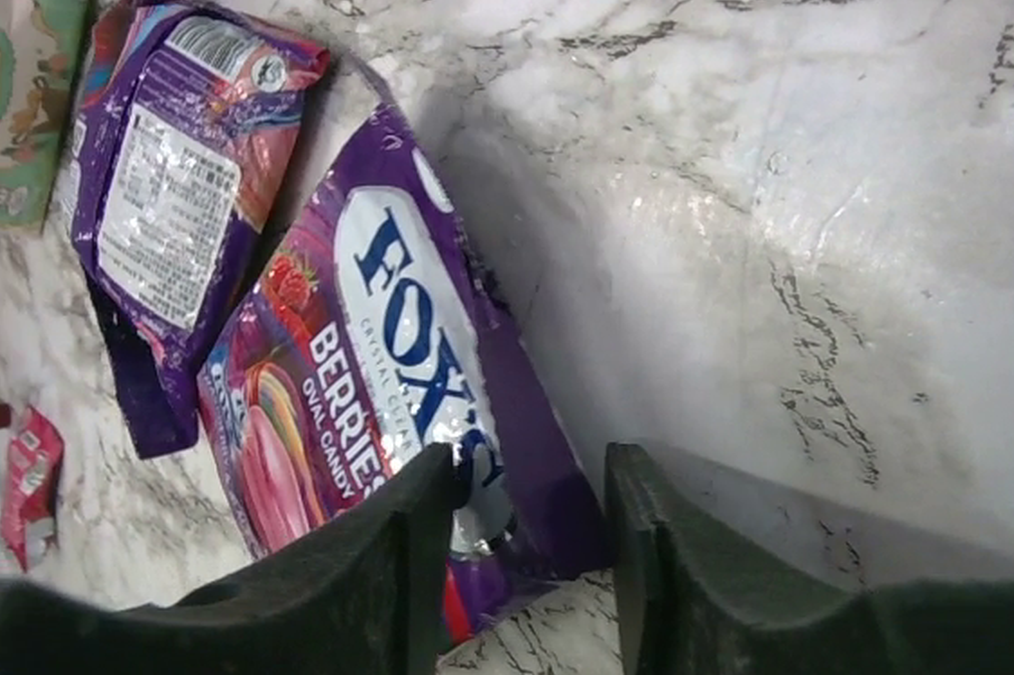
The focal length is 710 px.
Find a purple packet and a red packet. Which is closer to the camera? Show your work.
Purple packet: at (193, 85), depth ≈ 21.7 cm
Red packet: at (38, 446), depth ≈ 45.9 cm
Compare the depths: 21.7 < 45.9
Answer: purple packet
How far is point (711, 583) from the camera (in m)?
0.075
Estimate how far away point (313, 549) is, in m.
0.089
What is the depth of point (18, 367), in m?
0.513
